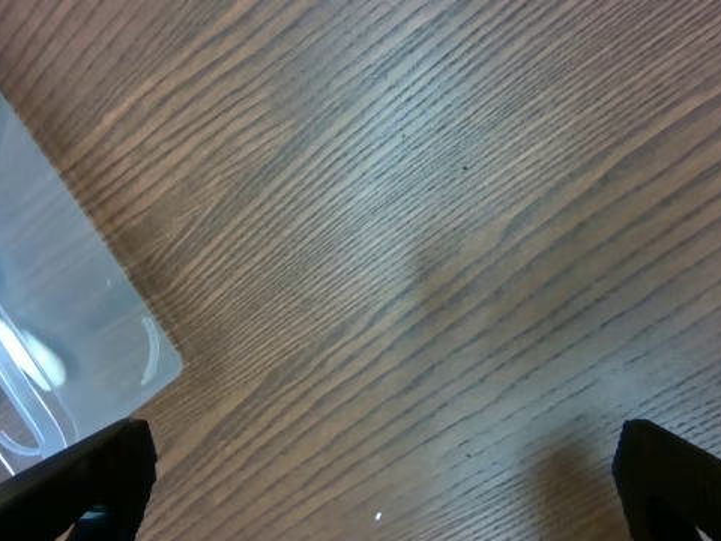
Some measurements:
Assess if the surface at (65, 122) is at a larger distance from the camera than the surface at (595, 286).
Yes
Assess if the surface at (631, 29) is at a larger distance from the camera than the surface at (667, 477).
Yes
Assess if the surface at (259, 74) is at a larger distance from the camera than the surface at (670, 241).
Yes
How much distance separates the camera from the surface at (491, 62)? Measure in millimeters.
211 mm
